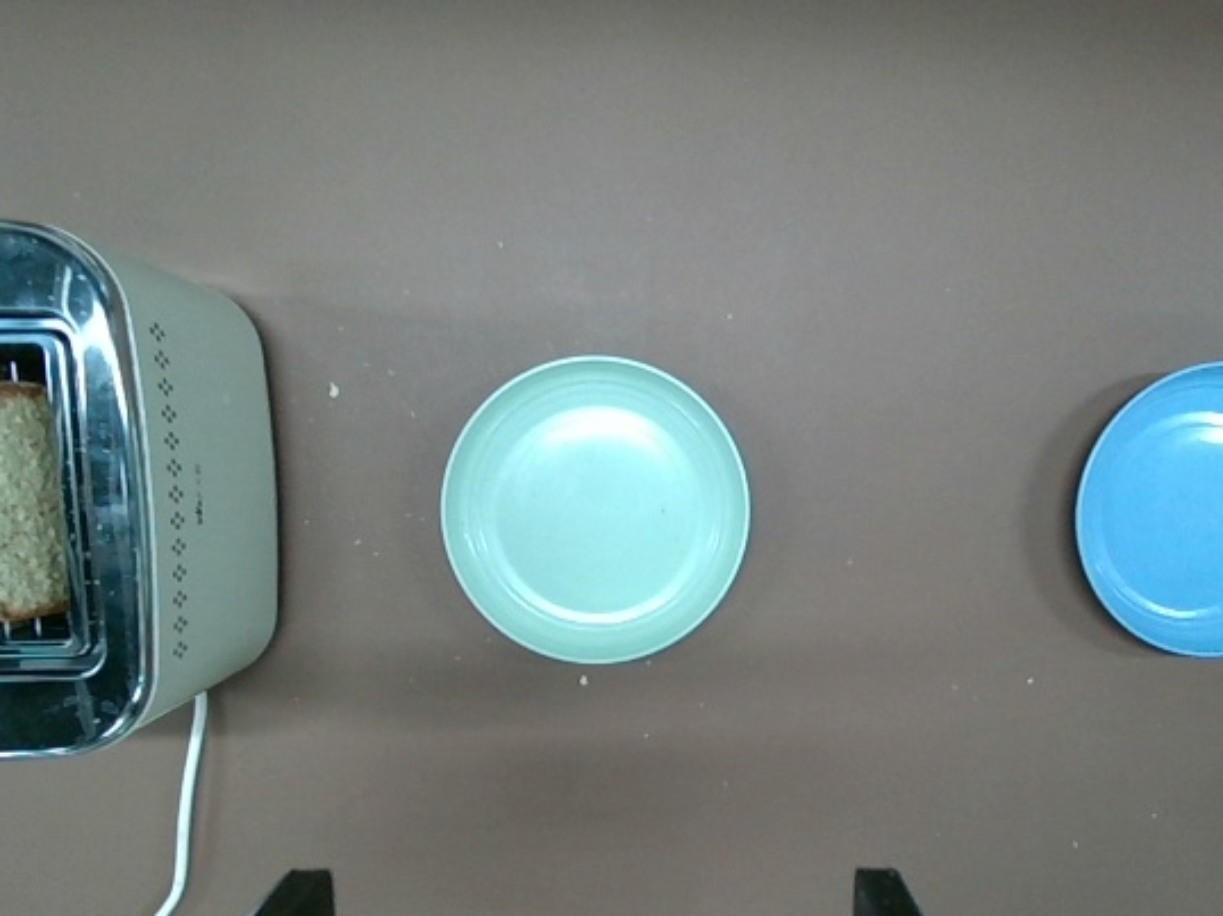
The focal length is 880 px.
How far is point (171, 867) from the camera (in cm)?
60.9
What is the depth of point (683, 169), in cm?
56.9
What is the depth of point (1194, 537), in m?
0.605
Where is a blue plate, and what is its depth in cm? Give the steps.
Position in the image: (1219, 512)
Endpoints: (1219, 362), (1219, 653)
Apparent span = 653 - 362 = 291 px
Physical span ≈ 19.8 cm
Distance from the camera = focal length · physical span / apparent span = 880 · 19.8 / 291 = 59.9 cm
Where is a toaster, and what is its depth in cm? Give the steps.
Position in the image: (148, 362)
Endpoints: (97, 251), (97, 746)
Apparent span = 746 - 251 = 495 px
Physical span ≈ 23.2 cm
Distance from the camera = focal length · physical span / apparent span = 880 · 23.2 / 495 = 41.2 cm
